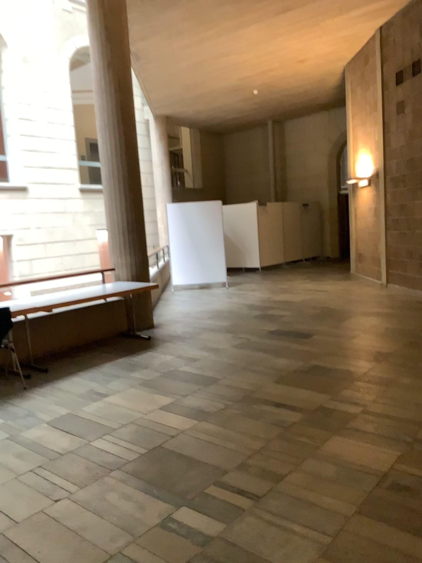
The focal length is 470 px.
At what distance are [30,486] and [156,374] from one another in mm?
2019

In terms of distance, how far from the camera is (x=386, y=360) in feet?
14.8

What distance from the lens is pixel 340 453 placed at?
113 inches

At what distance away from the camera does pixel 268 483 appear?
2.59 m

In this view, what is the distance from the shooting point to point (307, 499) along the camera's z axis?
243cm

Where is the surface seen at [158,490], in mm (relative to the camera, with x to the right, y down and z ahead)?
(-296, 1164, 2602)

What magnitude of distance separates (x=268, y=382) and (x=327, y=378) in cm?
53

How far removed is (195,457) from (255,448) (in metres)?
0.38

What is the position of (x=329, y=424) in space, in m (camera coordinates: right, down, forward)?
(0.82, 1.01, 3.28)

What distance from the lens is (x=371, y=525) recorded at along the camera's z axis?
2.20 m

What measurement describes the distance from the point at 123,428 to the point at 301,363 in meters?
2.00

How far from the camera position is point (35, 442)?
3314mm

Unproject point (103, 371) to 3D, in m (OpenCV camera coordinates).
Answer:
(-1.11, 0.94, 4.82)

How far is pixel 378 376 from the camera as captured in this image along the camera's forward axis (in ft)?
13.6

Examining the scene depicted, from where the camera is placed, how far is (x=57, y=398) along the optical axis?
13.5ft

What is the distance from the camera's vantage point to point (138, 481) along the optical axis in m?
2.70
